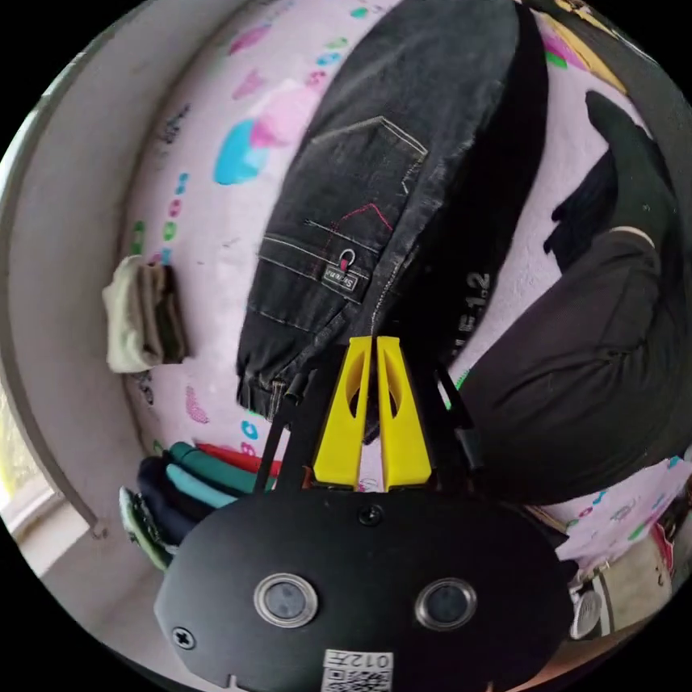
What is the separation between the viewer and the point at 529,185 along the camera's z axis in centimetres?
14.1

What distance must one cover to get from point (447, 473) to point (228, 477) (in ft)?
1.23

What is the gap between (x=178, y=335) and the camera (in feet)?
1.21

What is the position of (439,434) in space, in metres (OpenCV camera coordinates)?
(0.032, 0.031, 0.070)

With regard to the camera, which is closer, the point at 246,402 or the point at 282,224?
the point at 282,224

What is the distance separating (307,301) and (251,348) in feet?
0.29

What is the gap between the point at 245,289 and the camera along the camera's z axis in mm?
279

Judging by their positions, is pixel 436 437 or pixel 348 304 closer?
pixel 436 437

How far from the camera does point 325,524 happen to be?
4.5cm

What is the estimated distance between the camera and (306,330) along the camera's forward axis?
24.2 centimetres

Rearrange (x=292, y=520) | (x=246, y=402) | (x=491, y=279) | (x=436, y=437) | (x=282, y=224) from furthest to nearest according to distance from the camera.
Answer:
(x=246, y=402), (x=282, y=224), (x=491, y=279), (x=436, y=437), (x=292, y=520)

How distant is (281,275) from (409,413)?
0.21 meters

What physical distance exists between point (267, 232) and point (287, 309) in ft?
0.30

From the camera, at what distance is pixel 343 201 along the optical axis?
0.20 metres

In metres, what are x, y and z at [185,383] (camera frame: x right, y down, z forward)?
(-0.336, 0.077, 0.404)

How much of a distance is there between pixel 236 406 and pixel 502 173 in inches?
18.81

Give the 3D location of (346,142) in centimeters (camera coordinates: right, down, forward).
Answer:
(-0.4, -21.1, 17.9)

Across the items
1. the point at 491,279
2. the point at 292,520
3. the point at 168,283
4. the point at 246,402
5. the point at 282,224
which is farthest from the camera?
the point at 168,283

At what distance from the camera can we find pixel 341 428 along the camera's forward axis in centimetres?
7.6

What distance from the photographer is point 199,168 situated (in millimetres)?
266

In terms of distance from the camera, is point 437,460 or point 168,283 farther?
point 168,283

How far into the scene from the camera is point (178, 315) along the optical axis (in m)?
0.35

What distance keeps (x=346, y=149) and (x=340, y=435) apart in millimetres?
256
